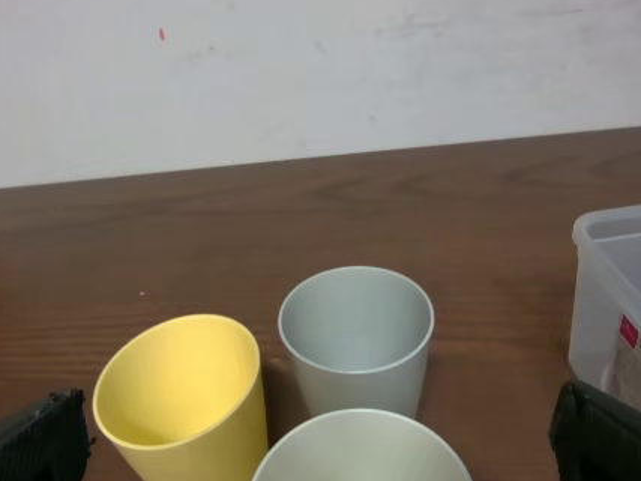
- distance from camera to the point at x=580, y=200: 0.465 metres
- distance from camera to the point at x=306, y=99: 0.567 metres
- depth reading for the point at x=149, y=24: 0.528 metres
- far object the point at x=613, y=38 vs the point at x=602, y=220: The point at x=613, y=38
